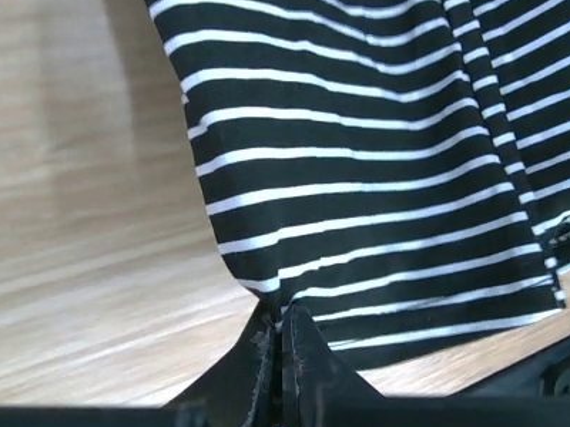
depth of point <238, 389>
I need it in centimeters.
around 9 cm

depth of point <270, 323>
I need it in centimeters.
around 13 cm

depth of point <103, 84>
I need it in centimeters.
around 18 cm

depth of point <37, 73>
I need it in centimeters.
around 17 cm

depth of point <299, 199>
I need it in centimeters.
around 15 cm

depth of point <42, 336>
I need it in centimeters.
around 19 cm

